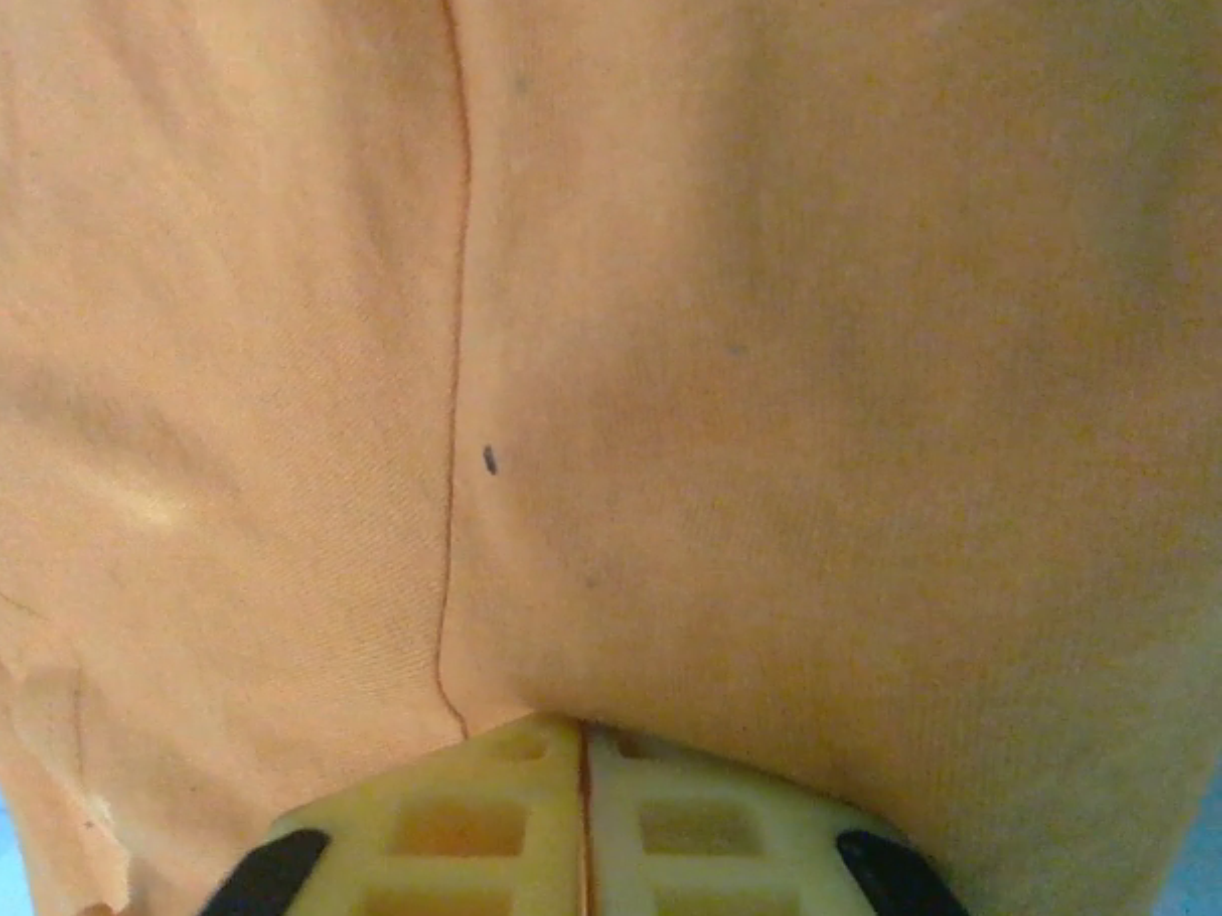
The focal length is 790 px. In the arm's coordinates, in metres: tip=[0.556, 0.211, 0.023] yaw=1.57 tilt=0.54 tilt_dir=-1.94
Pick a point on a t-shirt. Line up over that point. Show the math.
T-shirt: at (739, 341)
Going straight down, the gripper lands at: (585, 744)
Gap right in the picture: about 0.017 m
Gap up in the picture: about 0.050 m
Picture right, in the arm's axes = (cos(yaw), sin(yaw)) = (cos(1.57), sin(1.57)) = (0.001, 1.000)
Picture up, in the arm's axes = (-sin(yaw), cos(yaw)) = (-1.000, 0.001)
Move = gap right * picture right + gap up * picture up = 0.017 * (0.001, 1.000) + 0.050 * (-1.000, 0.001) = (-0.050, 0.017) m
Target = tip + move = (0.556, 0.211) + (-0.050, 0.017) = (0.506, 0.228) m
Length of the move = sqrt((-0.050)^2 + 0.017^2) = 0.053 m
Lined up to begin with (within 0.02 m)? 0.053 >= 0.02, so no
